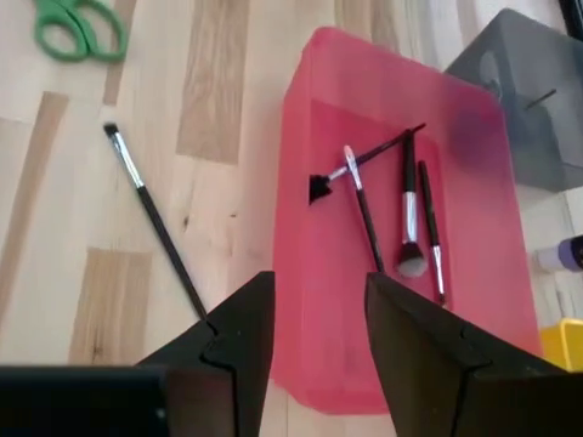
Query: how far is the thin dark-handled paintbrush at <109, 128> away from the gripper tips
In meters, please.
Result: 0.214 m
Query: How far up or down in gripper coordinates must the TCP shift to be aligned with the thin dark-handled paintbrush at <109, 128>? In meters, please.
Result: up 0.021 m
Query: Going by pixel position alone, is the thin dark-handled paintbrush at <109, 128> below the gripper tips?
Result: no
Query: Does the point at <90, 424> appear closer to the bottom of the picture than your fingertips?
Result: yes
